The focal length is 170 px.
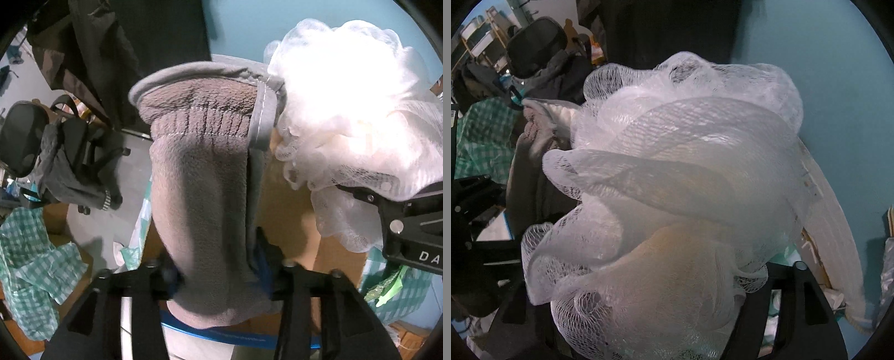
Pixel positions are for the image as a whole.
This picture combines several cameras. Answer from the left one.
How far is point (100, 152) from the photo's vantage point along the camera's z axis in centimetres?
109.2

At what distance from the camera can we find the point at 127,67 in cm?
36.6

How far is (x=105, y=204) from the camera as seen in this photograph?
846 millimetres

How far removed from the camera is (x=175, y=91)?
6.9 centimetres

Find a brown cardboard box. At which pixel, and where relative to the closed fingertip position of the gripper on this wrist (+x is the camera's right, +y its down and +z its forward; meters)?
(288, 211), offset (0.101, 0.002, 0.106)

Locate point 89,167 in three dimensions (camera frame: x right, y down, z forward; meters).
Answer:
(-0.896, -0.128, 0.903)

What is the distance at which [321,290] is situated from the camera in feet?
0.20

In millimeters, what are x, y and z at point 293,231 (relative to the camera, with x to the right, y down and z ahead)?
(108, 67, 230)

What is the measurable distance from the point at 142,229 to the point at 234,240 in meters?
0.20

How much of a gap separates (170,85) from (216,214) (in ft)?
0.22

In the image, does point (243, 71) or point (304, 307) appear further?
point (243, 71)

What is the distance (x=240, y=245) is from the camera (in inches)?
3.61

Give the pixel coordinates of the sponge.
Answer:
(352,116)

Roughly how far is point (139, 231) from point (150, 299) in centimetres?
22.1

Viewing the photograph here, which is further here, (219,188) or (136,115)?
(136,115)

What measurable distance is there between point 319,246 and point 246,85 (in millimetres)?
253

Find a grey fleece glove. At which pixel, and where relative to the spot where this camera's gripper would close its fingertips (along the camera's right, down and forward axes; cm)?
(202, 177), offset (-0.8, -3.9, -5.2)

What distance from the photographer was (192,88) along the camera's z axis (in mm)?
69

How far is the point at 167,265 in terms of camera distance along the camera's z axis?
80 mm

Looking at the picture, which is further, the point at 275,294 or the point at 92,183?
the point at 92,183
